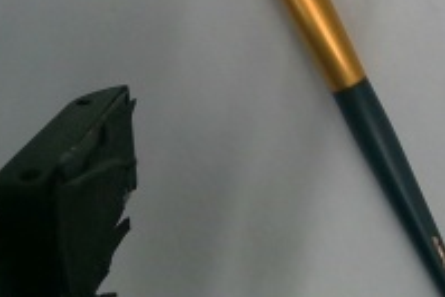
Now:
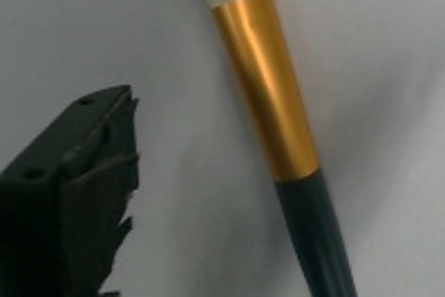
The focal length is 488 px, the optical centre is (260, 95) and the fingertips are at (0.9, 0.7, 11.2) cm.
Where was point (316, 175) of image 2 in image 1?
[363, 84]
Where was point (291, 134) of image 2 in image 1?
[339, 54]
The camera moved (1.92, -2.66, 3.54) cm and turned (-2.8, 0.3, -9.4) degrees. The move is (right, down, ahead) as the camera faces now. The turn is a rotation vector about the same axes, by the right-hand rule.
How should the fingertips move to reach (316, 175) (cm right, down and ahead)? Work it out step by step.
Same point in image 1: (363, 84)
Lens distortion: small
Corrected for the turn = (363, 84) rotated by (2.8, -0.3, 9.4) degrees = (363, 77)
Shift in y = 77 - 175 = -98 px
Pixels from centre = 77 - 95 = -18 px
Depth = (focal length × move down - pixels from centre × move ahead) / shift = (488 × (-2.66) - (-18) × 3.54) / (-98) = (-1298.08 - (-63.72)) / (-98) = -1234.36 / (-98) = 12.6 cm
Right of the camera = (x - centre x) × depth / focal length = (316 - 260) × 12.6 / 488 = 1.4 cm
Down from the camera = (y - centre y) × depth / focal length = (175 - 95) × 12.6 / 488 = 2.1 cm
Offset = (right, down, depth) - fingertips = (1.4, 2.1, 12.6) - (0.9, 0.7, 11.2) = (0.5, 1.4, 1.4) cm
Would closing now pinch that exact spot? no
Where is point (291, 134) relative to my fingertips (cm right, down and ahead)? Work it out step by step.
Same point in image 1: (339, 54)
Lens distortion: small
Corrected for the turn = (339, 54) rotated by (2.8, -0.3, 9.4) degrees = (344, 43)
Shift in y = 43 - 134 = -91 px
Pixels from centre = 43 - 95 = -52 px
Depth = (focal length × move down - pixels from centre × move ahead) / shift = (488 × (-2.66) - (-52) × 3.54) / (-91) = (-1298.08 - (-184.08)) / (-91) = -1114 / (-91) = 12.2 cm
Right of the camera = (x - centre x) × depth / focal length = (291 - 260) × 12.2 / 488 = 0.8 cm
Down from the camera = (y - centre y) × depth / focal length = (134 - 95) × 12.2 / 488 = 1.0 cm
Offset = (right, down, depth) - fingertips = (0.8, 1.0, 12.2) - (0.9, 0.7, 11.2) = (-0.1, 0.3, 1.0) cm
Would closing now pinch that exact spot? maybe
